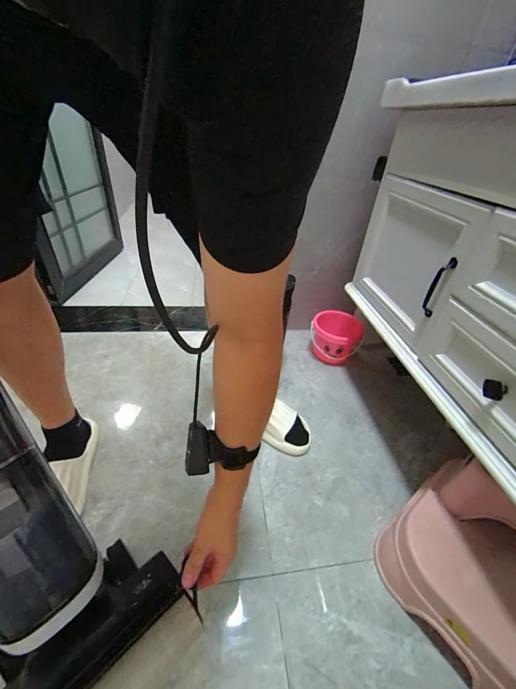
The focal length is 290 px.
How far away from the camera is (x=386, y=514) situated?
661 millimetres

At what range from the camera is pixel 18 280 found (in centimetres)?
44.9

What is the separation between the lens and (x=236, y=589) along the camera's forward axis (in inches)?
21.01

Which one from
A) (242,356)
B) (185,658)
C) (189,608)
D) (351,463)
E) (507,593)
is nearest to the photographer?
(242,356)

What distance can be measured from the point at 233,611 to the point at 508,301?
0.685 metres

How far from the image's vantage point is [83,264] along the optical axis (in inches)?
52.91

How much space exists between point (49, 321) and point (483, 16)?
1168 mm

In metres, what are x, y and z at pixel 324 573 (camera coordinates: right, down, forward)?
(0.130, 0.447, 0.563)

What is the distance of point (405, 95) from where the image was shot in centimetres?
62.3

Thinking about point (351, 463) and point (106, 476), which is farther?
point (351, 463)

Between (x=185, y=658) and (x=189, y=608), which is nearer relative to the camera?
(x=189, y=608)

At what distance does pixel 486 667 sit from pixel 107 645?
0.552m

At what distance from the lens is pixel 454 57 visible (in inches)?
28.27

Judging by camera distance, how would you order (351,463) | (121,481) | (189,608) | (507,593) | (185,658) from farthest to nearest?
1. (351,463)
2. (121,481)
3. (507,593)
4. (185,658)
5. (189,608)

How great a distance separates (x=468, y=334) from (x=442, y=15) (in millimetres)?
819

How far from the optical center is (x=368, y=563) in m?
0.585

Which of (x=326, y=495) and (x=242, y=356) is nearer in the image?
(x=242, y=356)

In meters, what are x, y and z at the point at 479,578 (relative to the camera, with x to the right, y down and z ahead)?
(0.376, 0.399, 0.489)

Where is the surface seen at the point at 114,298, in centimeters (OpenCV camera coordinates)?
(-71.8, -23.1, 143.4)

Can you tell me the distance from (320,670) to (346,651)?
5.4 cm

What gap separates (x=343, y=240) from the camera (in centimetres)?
99.1

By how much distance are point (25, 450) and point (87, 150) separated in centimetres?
147.0

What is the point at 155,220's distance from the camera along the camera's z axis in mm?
1955
